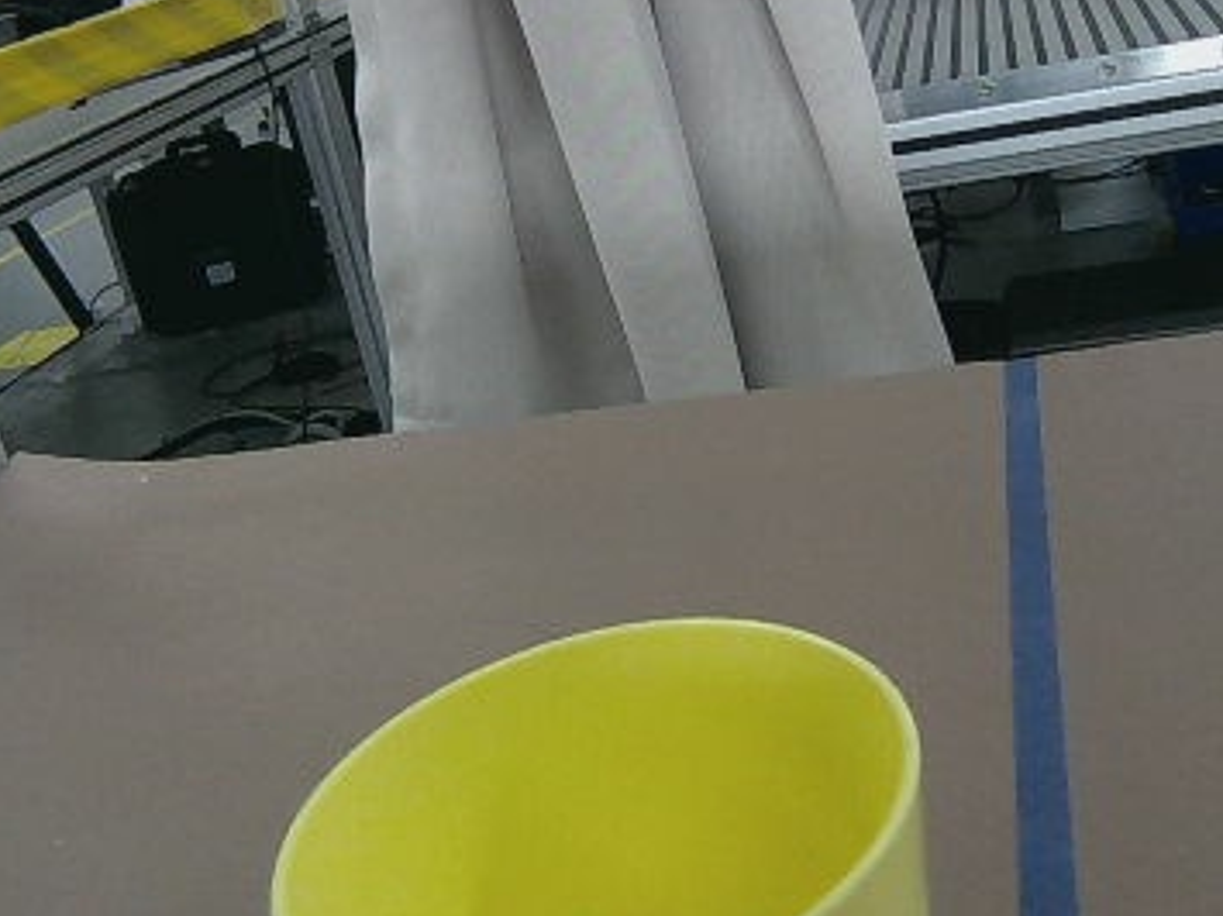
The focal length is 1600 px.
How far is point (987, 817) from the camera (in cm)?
31.1
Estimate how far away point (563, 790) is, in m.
0.228
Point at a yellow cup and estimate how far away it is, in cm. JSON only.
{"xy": [618, 876], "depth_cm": 23.2}
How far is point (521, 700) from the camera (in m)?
0.225
